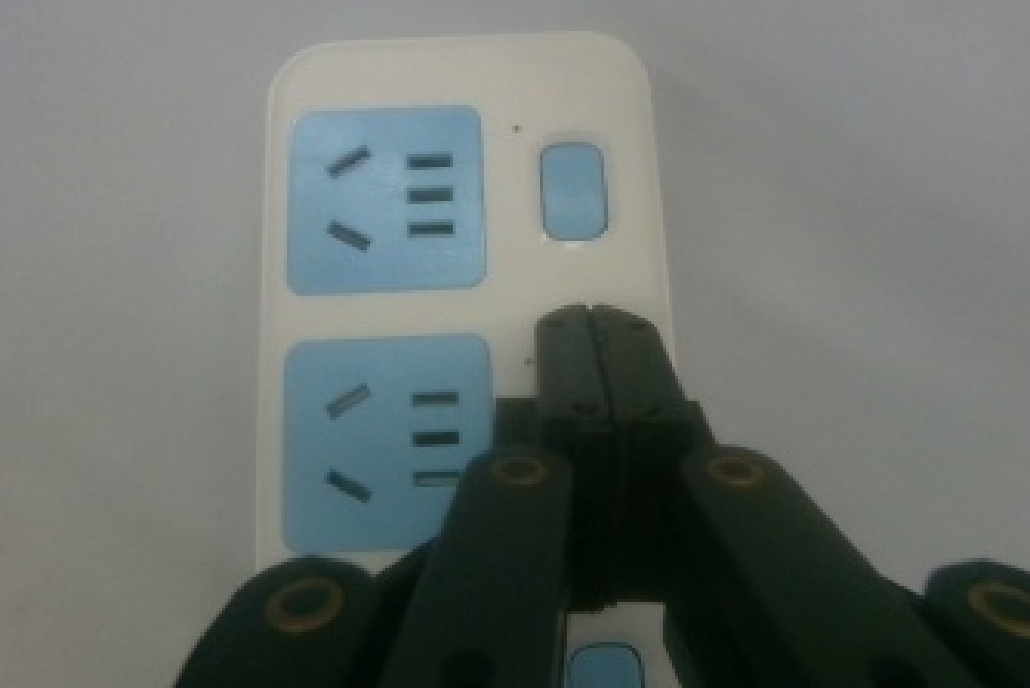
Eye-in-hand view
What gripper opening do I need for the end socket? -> 3 centimetres or so.
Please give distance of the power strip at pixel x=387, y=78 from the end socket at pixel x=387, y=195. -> approx 2 centimetres
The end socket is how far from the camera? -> Looks like 12 centimetres.
